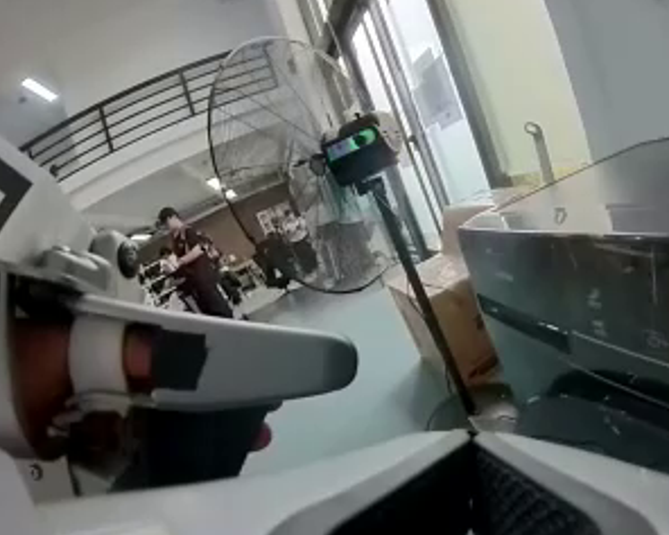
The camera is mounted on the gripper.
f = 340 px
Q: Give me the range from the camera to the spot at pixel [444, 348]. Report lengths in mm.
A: The camera is 1043 millimetres from the spot at pixel [444, 348].
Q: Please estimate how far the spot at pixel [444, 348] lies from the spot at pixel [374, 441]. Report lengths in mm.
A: Around 599 millimetres.
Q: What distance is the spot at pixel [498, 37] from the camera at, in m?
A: It's roughly 1.294 metres from the lens.
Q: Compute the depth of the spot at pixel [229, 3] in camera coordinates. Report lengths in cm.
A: Roughly 432.9 centimetres.
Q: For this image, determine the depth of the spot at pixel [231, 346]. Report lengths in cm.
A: 11.9 centimetres.
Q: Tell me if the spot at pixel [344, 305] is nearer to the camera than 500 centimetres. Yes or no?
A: yes
